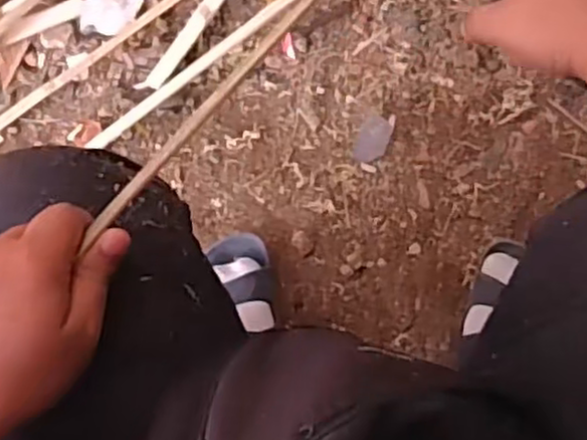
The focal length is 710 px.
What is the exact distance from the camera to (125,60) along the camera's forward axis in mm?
911

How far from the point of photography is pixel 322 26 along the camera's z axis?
2.952 ft

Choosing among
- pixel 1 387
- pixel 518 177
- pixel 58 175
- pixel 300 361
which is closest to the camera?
pixel 1 387

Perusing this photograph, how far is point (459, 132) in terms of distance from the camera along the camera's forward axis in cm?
85.9

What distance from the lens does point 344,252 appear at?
0.843 m

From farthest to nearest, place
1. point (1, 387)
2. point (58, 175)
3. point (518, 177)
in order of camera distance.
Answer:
1. point (518, 177)
2. point (58, 175)
3. point (1, 387)

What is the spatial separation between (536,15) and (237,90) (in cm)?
56.0

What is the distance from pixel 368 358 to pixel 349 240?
46.0 cm

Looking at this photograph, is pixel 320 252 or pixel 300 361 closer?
pixel 300 361

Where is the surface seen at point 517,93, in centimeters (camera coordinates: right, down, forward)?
(28.3, -16.0, 86.0)

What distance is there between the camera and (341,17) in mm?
897

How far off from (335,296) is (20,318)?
0.506m

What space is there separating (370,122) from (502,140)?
0.541 feet

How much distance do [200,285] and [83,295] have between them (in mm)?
99

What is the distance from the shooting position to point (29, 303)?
14.50 inches

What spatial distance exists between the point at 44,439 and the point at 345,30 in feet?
2.003

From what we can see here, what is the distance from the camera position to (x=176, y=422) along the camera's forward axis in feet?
1.282

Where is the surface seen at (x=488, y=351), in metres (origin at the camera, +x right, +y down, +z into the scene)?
(0.125, 0.082, 0.451)

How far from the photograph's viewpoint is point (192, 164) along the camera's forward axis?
892mm

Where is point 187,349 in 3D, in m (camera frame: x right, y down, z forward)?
(-0.064, 0.078, 0.464)

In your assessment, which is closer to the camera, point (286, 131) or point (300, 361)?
point (300, 361)

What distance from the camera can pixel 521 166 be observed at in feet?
2.751
